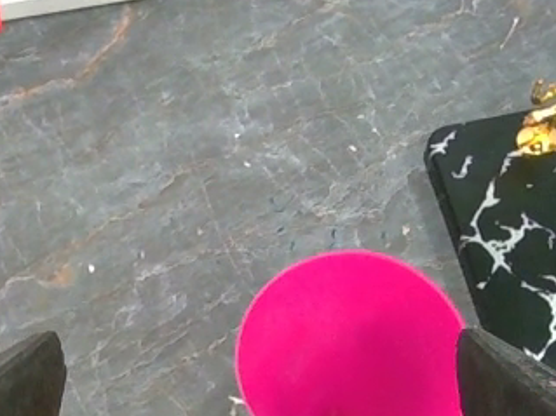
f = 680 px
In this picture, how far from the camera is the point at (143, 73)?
approximately 0.498m
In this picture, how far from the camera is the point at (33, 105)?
approximately 0.487m
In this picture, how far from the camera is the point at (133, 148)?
approximately 0.469m
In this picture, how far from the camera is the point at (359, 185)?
approximately 0.454m
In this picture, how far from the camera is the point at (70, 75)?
approximately 0.498m
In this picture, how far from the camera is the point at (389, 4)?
approximately 0.525m
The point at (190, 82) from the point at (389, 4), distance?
approximately 0.163m
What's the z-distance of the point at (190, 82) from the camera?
approximately 0.494m
